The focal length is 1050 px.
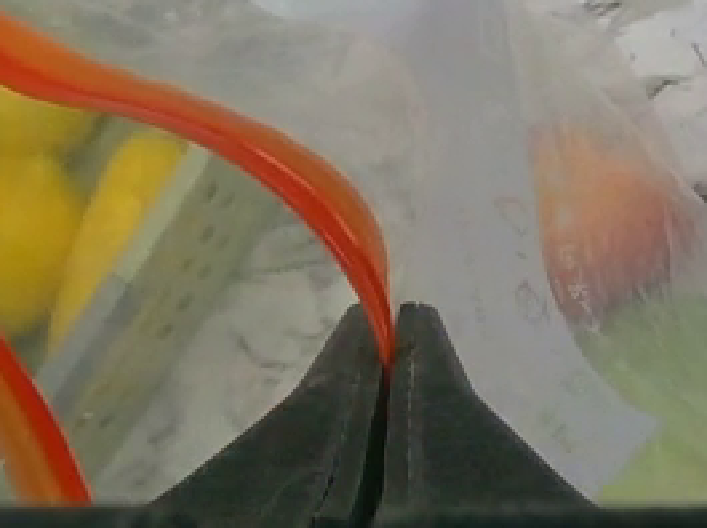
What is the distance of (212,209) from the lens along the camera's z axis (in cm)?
41.6

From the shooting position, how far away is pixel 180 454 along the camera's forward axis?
0.450 m

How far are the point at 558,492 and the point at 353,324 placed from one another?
0.192 ft

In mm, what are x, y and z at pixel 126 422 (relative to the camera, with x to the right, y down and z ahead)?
(-94, 66, 454)

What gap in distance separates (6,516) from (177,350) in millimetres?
426

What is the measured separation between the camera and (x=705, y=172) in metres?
0.387

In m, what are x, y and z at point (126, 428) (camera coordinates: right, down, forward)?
(-0.095, 0.068, 0.456)

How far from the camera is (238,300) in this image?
45.6 cm

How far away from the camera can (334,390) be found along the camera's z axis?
111mm

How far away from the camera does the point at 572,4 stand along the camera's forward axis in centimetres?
42.4

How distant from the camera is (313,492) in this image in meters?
0.085

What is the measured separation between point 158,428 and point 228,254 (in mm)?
79

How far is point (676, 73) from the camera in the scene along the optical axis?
0.400m
